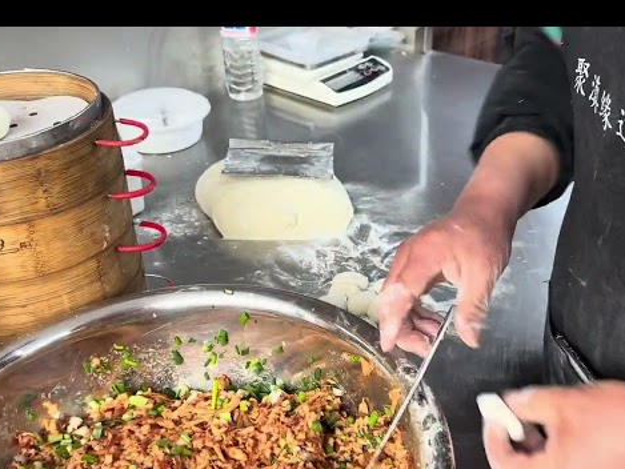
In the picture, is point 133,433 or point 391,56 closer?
point 133,433

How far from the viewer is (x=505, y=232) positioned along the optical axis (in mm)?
1046

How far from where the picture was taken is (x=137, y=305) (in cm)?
109

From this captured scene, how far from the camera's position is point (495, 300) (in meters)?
1.40

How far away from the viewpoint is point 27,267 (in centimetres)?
100

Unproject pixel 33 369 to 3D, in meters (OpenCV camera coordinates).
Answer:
(-0.39, 0.19, 1.03)

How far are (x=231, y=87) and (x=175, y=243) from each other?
78 cm

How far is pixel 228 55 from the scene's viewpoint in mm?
2203

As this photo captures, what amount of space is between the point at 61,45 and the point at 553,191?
1.31 meters

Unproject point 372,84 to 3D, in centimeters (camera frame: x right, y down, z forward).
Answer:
(18, -45, 219)

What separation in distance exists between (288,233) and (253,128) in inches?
22.3

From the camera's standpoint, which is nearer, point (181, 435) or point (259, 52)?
point (181, 435)

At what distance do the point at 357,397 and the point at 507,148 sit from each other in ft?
1.48

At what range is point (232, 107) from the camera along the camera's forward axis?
217cm

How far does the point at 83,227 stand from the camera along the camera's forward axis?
1.03m

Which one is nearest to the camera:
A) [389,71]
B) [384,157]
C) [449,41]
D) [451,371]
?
[451,371]

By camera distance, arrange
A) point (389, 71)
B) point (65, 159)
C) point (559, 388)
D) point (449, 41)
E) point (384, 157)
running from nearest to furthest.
1. point (559, 388)
2. point (65, 159)
3. point (384, 157)
4. point (389, 71)
5. point (449, 41)

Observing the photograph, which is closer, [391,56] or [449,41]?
[391,56]

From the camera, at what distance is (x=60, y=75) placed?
43.5 inches

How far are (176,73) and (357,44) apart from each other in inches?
21.9

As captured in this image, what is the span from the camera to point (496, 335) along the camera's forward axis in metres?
1.33

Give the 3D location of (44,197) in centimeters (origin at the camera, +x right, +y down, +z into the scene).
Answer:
(-35, -5, 97)

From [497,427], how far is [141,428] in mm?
541
